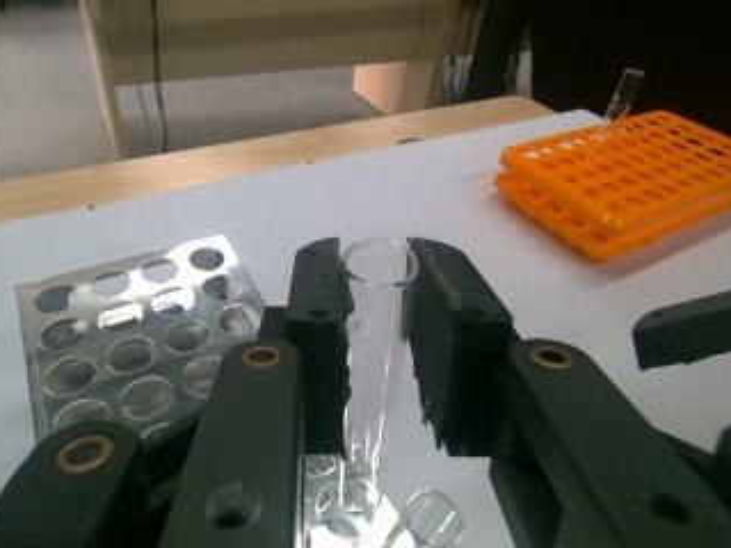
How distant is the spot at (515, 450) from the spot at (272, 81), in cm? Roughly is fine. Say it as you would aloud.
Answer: Two hundred fifty-six centimetres
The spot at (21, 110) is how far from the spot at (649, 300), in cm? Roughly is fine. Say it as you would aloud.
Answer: Two hundred thirty centimetres
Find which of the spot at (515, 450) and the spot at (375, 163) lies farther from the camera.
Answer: The spot at (375, 163)
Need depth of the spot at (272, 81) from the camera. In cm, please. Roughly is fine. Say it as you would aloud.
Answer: Two hundred forty centimetres
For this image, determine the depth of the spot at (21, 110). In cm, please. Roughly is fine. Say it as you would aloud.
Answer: One hundred eighty-eight centimetres
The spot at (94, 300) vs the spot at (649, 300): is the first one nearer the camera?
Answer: Yes
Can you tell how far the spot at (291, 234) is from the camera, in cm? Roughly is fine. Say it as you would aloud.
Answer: Thirty-nine centimetres
